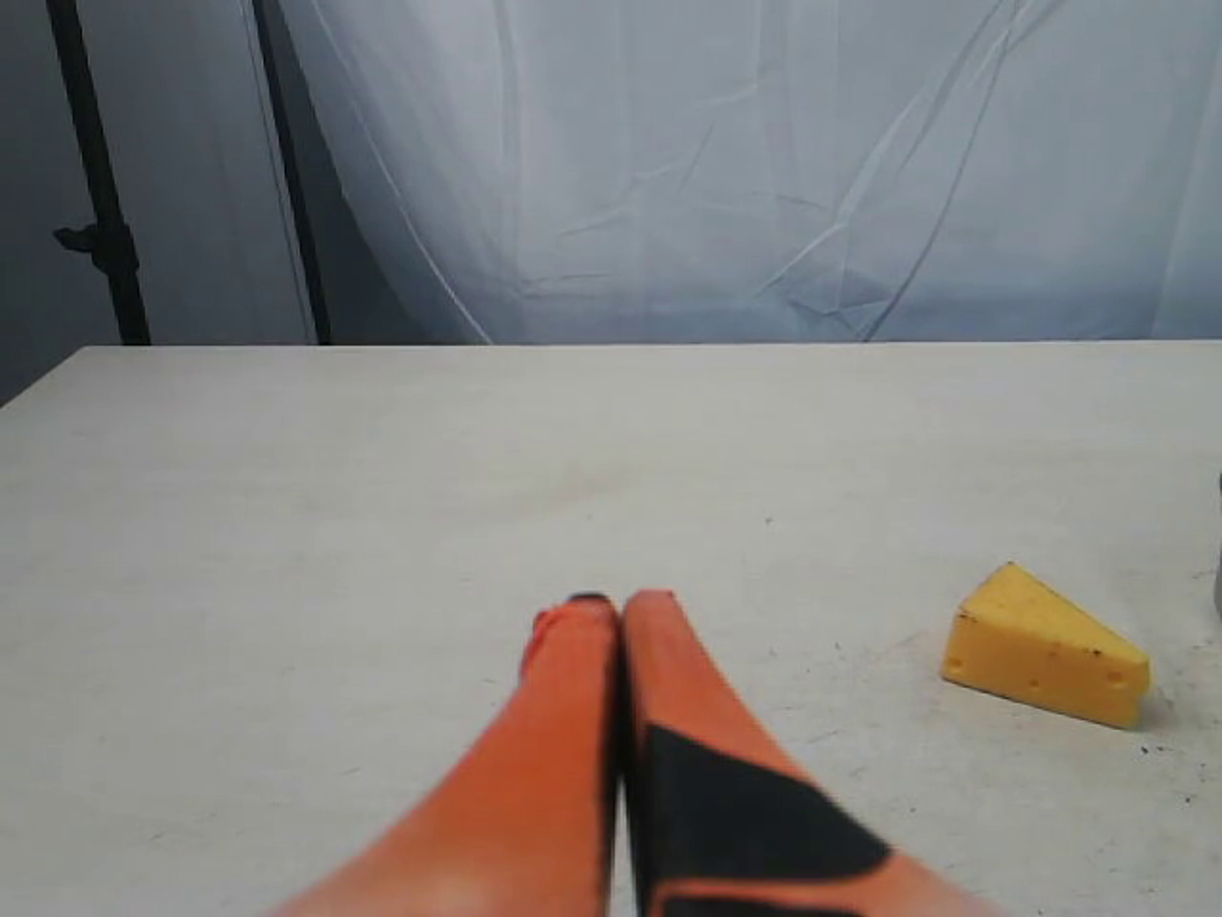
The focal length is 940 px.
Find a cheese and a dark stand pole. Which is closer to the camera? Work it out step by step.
Cheese: at (1045, 648), depth ≈ 35.6 cm
Dark stand pole: at (96, 191), depth ≈ 71.2 cm
Compare the depths: 35.6 < 71.2
Closer: cheese
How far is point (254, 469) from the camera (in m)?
0.528
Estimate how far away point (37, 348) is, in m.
0.873
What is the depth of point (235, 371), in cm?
64.5
